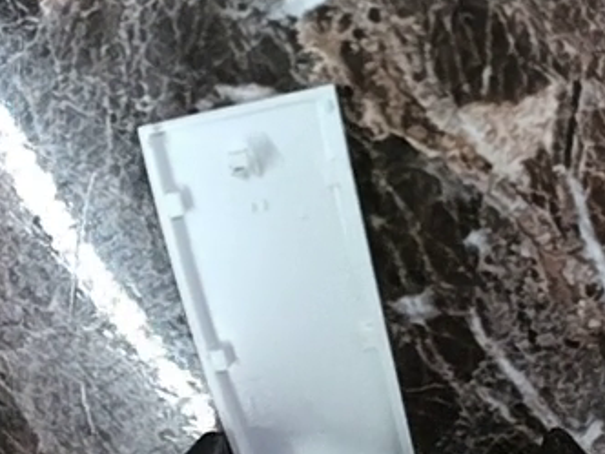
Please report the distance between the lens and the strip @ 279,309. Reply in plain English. It's 3.7 inches away.
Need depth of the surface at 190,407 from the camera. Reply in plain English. Approximately 4.0 inches.
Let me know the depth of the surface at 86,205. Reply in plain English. Close to 3.8 inches.
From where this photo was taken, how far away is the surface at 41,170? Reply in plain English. It's 3.7 inches away.
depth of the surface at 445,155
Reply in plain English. 3.4 inches or so.
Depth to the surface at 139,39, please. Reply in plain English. Its depth is about 3.5 inches.
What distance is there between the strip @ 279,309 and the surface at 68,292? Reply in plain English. About 1.4 inches apart.
